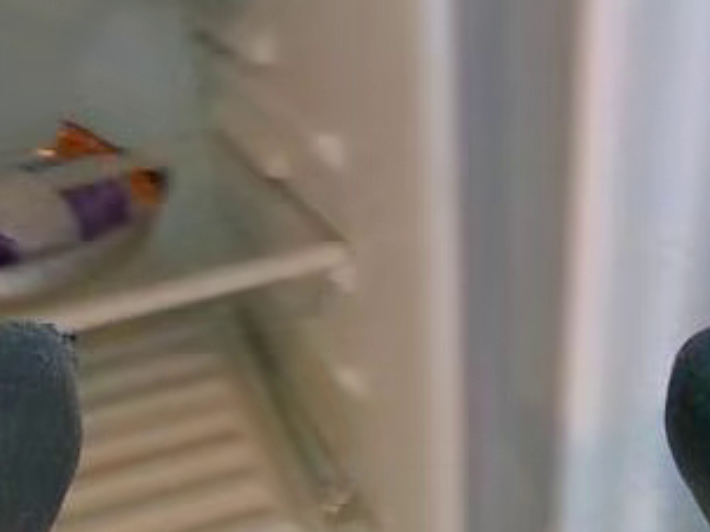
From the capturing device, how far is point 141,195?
48.0 centimetres

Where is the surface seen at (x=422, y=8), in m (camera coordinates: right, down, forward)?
(0.023, -0.088, 0.335)

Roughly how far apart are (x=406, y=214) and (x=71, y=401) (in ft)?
0.988

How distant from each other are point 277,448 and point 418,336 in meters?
0.210

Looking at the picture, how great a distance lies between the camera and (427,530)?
46.4cm

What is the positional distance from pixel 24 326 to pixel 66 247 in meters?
0.365

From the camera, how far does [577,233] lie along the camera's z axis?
0.835 ft

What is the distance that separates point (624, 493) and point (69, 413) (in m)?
0.212

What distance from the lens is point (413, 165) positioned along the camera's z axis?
376mm

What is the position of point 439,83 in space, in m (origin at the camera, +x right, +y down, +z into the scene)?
(0.030, -0.064, 0.346)

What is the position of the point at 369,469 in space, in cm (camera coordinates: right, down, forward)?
(0.8, 11.4, 52.8)

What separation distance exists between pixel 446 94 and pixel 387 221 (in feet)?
0.265

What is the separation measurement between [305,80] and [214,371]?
26.3cm

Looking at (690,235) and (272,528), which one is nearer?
(690,235)

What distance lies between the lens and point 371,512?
54.8 centimetres

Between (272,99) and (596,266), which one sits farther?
(272,99)

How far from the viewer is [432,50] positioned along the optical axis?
34.1cm

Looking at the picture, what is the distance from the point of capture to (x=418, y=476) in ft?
1.493

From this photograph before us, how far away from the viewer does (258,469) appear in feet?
1.881

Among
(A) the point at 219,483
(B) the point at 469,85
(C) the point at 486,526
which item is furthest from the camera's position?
(A) the point at 219,483

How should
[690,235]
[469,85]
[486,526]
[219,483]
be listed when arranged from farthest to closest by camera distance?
[219,483] > [486,526] > [469,85] > [690,235]

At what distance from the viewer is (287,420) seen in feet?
2.020
